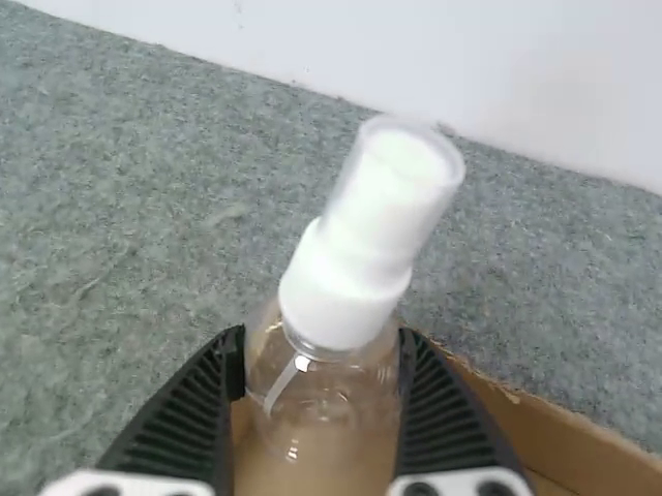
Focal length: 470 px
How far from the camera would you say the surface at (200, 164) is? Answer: 34.3cm.
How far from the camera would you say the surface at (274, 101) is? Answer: 39.5cm.
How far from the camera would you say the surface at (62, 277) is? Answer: 27.3cm.
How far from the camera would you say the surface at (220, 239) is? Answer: 30.9cm.
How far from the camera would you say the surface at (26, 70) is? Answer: 36.9cm.
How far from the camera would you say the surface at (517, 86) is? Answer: 37.0cm.
